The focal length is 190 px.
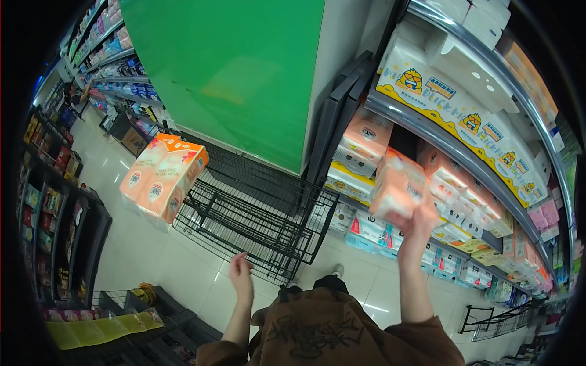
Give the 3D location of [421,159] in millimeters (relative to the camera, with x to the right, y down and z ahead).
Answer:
(492, -154, 657)

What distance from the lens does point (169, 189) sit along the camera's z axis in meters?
0.511

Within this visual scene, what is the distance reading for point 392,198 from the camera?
0.347m

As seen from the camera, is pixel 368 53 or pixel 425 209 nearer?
pixel 425 209

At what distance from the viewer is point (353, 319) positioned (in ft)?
1.048

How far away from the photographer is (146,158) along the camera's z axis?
1.852ft

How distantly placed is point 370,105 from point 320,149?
283mm

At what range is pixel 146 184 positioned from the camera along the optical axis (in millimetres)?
501

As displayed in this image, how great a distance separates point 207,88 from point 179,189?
0.644 m

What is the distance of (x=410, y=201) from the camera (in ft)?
1.170

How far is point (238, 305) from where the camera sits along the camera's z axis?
0.408 meters

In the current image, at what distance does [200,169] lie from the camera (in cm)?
66.4

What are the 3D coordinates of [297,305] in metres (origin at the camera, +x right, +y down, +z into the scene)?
(-0.014, 0.300, 0.455)

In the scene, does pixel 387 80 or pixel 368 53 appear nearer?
pixel 387 80

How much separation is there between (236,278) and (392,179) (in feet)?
1.519

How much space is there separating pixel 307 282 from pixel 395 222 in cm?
124.3

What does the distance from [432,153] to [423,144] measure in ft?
0.416

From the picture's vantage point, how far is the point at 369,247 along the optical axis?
133.2 cm

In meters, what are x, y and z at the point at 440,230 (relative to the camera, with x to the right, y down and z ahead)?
(0.777, 0.189, 0.834)

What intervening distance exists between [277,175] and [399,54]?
0.697 meters
